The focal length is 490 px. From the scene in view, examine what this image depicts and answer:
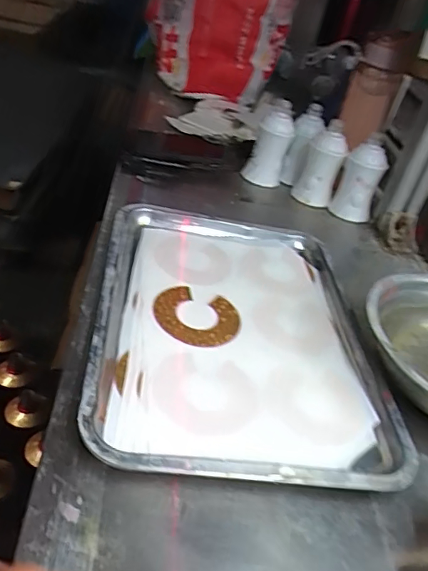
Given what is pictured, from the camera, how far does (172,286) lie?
499 mm

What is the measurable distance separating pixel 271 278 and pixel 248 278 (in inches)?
1.05

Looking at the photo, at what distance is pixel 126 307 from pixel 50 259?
116.6cm

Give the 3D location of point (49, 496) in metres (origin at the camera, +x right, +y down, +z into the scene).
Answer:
(-0.102, 0.131, 0.304)

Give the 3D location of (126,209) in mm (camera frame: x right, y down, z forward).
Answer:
(-102, -88, 576)

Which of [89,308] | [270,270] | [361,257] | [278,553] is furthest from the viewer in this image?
[361,257]

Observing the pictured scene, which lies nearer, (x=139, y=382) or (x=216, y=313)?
(x=139, y=382)

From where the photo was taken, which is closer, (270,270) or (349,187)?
(270,270)

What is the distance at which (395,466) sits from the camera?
0.375 meters

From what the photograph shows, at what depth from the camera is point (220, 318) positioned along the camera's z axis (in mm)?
483

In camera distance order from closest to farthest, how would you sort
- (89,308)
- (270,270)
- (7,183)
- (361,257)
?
(89,308) → (270,270) → (361,257) → (7,183)

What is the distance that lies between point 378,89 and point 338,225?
22.8 centimetres

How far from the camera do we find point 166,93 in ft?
3.420

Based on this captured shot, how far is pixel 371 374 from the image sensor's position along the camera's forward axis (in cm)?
45.5

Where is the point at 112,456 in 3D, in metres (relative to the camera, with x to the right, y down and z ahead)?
(-0.066, 0.111, 0.320)

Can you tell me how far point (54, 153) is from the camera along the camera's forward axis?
1.302 m

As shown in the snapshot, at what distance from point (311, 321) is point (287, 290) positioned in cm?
4.7

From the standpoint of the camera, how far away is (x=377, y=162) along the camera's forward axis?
70.0 cm

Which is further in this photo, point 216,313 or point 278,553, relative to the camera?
point 216,313

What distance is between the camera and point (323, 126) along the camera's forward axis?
736 mm

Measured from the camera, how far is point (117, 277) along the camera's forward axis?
48.2cm

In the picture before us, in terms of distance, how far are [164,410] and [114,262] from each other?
0.567 feet

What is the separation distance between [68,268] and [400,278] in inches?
47.59
